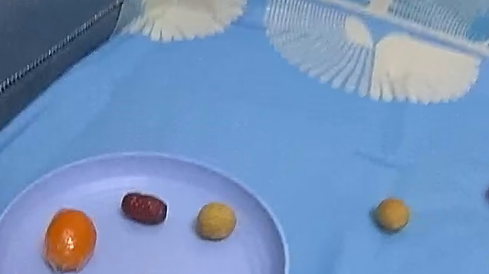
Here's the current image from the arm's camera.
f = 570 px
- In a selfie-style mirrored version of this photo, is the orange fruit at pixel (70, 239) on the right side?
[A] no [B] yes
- B
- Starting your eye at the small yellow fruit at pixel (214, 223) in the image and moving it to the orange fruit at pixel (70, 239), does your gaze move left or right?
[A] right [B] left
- B
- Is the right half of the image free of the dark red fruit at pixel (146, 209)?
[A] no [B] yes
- B
